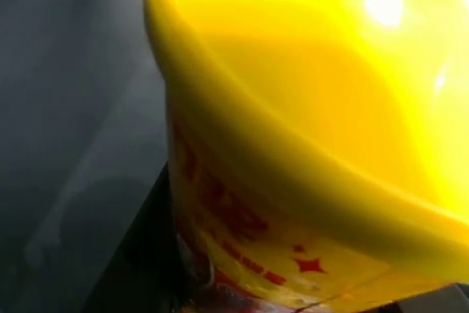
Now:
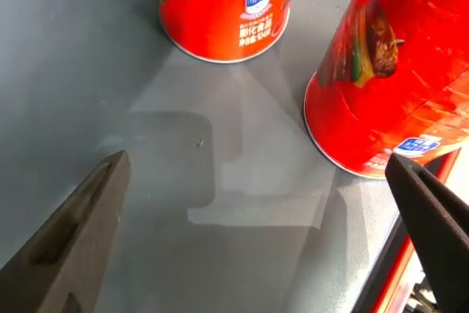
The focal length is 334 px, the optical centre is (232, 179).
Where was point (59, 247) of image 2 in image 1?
on the gripper
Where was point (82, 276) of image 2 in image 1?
on the gripper
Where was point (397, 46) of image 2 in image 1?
moved
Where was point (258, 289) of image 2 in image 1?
out of view
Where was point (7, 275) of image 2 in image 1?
on the gripper
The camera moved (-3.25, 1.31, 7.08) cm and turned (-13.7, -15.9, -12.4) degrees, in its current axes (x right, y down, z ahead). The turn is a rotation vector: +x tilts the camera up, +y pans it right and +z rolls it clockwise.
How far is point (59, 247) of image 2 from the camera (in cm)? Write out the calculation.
In image 1: it moves with the camera, so can't triangulate
Depth ≈ 8.8 cm
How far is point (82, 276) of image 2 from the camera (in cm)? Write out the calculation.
In image 1: it moves with the camera, so can't triangulate
Depth ≈ 8.9 cm
